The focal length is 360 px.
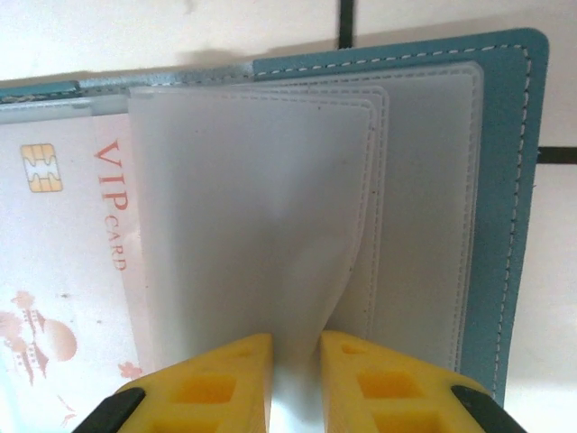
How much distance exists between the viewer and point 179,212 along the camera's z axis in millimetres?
85

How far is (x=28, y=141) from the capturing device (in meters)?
0.09

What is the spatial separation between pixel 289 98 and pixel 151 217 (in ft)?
0.14

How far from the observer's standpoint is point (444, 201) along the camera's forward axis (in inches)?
3.16

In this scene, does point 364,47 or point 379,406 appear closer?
point 379,406

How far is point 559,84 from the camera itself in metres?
0.08

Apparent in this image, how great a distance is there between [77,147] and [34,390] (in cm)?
8.1

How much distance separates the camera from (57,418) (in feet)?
0.38

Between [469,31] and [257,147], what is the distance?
0.171 ft

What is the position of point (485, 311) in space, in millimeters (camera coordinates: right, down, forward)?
(48, 22, 86)

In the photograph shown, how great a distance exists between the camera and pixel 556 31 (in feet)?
0.24

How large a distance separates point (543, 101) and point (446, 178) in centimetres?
2.4

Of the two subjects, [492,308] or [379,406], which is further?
[492,308]

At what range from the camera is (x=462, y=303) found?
8.6 centimetres

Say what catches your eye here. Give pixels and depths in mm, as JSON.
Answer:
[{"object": "open card holder", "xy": [507, 198], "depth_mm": 79}]

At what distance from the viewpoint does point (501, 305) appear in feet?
0.28

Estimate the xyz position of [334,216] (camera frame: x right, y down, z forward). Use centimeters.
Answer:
(1.0, -0.1, 8.1)
